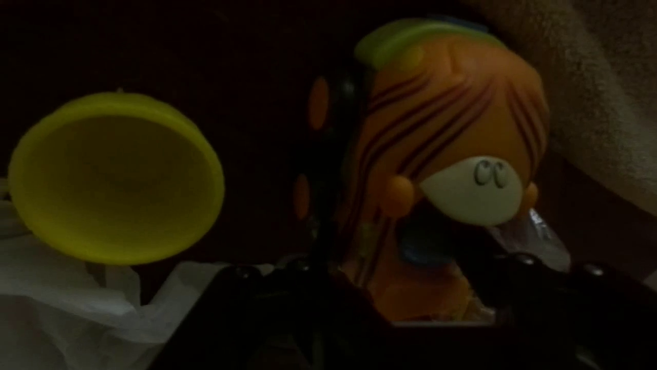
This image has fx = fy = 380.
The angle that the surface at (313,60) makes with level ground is 0 degrees.
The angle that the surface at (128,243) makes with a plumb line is 44 degrees.
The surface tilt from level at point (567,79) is 17 degrees.
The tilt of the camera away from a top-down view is 38 degrees.
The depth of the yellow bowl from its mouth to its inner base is 25 millimeters.
